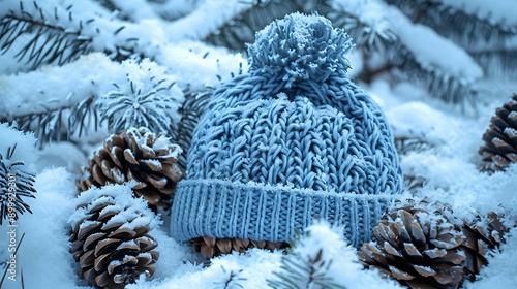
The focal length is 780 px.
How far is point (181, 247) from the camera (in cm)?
78.9
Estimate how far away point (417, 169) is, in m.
0.95
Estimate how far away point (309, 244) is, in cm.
57.8
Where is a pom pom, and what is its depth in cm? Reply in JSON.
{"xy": [300, 49], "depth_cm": 75.5}
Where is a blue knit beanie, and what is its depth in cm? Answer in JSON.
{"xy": [289, 146], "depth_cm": 73.6}
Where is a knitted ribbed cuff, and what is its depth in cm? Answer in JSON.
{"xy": [268, 212], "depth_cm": 73.0}
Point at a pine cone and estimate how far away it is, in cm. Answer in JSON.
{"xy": [137, 165], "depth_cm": 81.0}
